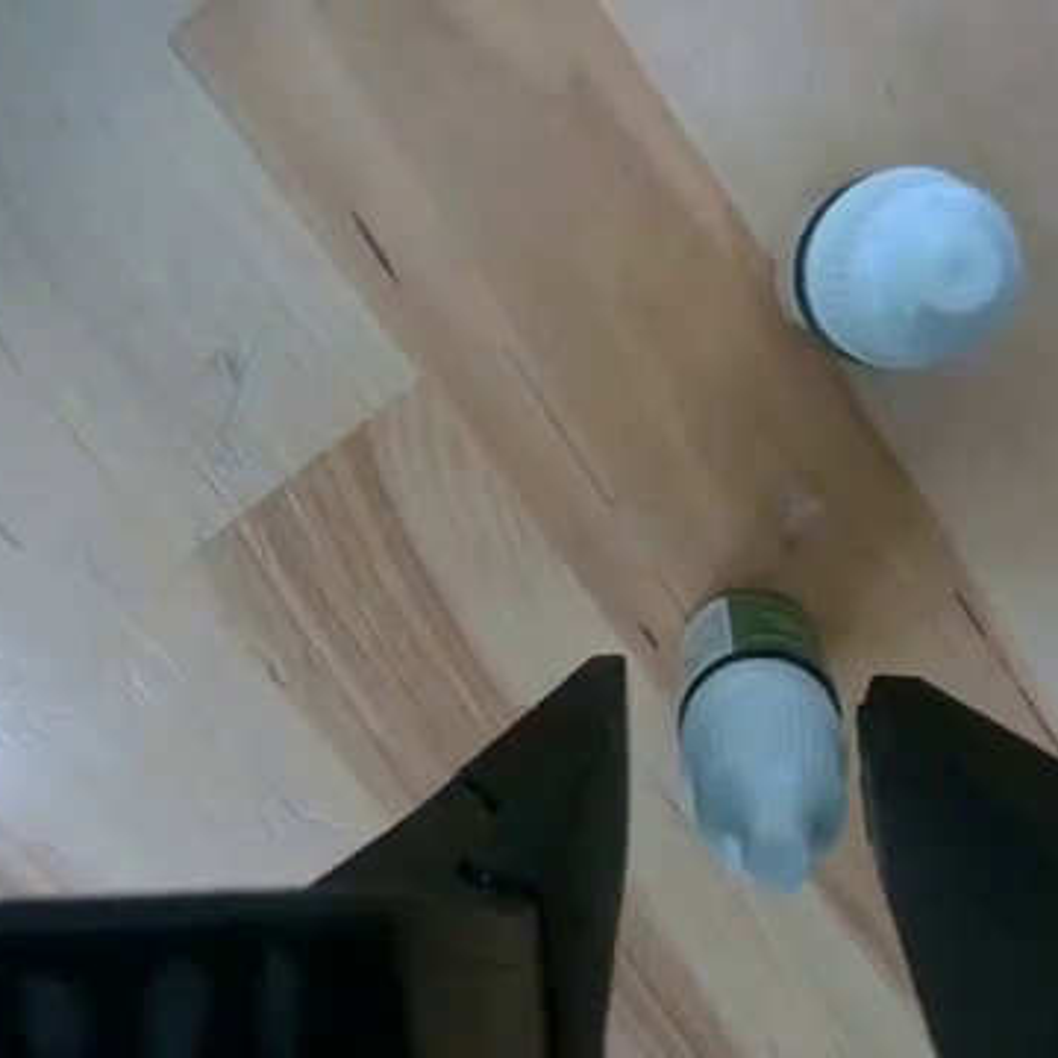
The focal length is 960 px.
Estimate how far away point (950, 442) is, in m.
0.121
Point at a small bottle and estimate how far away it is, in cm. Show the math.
Position in the image: (900, 277)
Endpoints: (848, 358), (965, 182)
Span in the image = √((965 − 848)² + (358 − 182)²) = 211 px
Real span ≈ 1.8 cm
Distance = focal length × real span / span in the image = 960 × 1.8 / 211 = 8.2 cm
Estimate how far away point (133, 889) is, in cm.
14.1
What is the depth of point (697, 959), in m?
0.142
